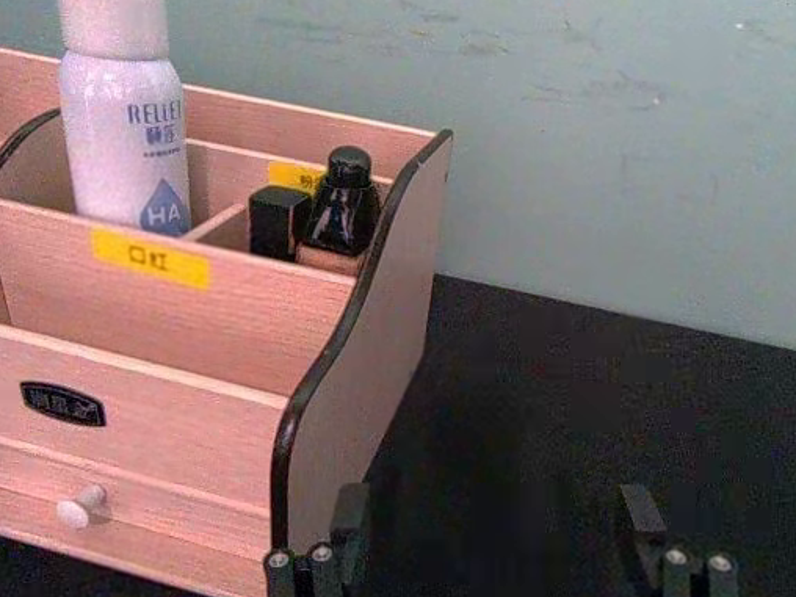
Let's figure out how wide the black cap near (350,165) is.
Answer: 1.6 centimeters
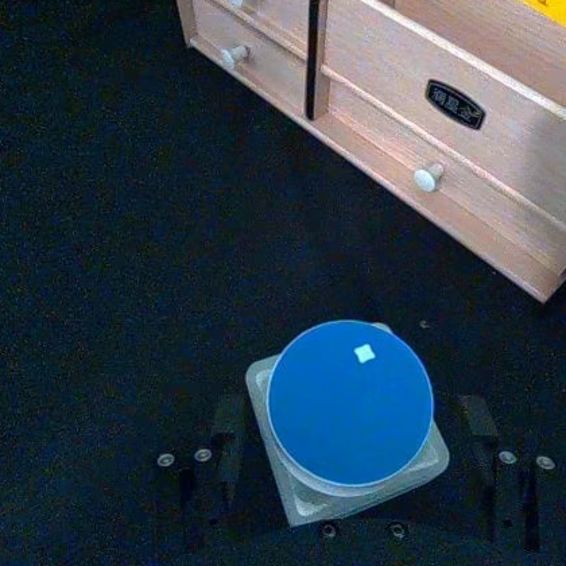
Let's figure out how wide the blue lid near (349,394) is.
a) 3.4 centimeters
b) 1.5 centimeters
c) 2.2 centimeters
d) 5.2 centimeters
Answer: d) 5.2 centimeters
